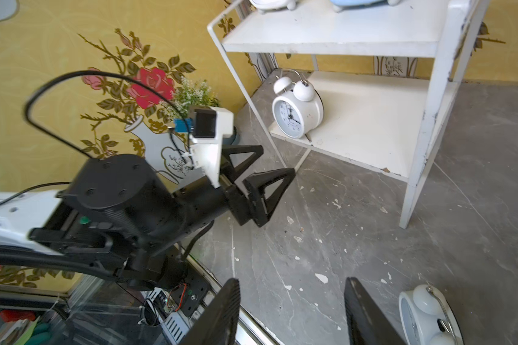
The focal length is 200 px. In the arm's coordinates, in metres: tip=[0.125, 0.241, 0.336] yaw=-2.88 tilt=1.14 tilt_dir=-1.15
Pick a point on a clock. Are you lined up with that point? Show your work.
Clock: at (296, 105)
Going straight down, the gripper lands at: (354, 325)
Offset right in the image ≈ -0.018 m
Offset up in the image ≈ 0.253 m
Image right, in the arm's axes = (cos(yaw), sin(yaw)) = (cos(-2.88), sin(-2.88)) = (-0.966, -0.259)
Image up, in the arm's axes = (-sin(yaw), cos(yaw)) = (0.259, -0.966)
Move = offset right × image right + offset up × image up = -0.018 × (-0.966, -0.259) + 0.253 × (0.259, -0.966) = (0.083, -0.240) m
New position = tip + move = (0.125, 0.241) + (0.083, -0.240) = (0.208, 0.001) m
Distance to move = √(0.083² + (-0.240)²) = 0.254 m
Lined up (within 0.02 m)? 0.254 ≥ 0.02, so no
